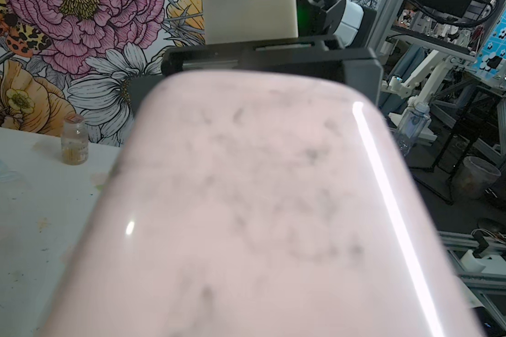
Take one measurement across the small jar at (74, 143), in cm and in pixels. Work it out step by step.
Actual span: about 10.5 cm
Edge pixels: (74, 113), (74, 165)
Apparent span = 165 - 113 = 52 px
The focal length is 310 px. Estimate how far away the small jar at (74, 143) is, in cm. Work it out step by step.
Distance = focal length * actual span / apparent span = 310 * 10.5 / 52 = 62.6 cm
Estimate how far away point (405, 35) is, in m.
0.89
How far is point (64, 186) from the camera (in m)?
0.61
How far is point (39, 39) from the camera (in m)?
0.67
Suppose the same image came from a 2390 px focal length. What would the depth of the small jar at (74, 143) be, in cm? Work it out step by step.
Distance = focal length * actual span / apparent span = 2390 * 10.5 / 52 = 482.6 cm
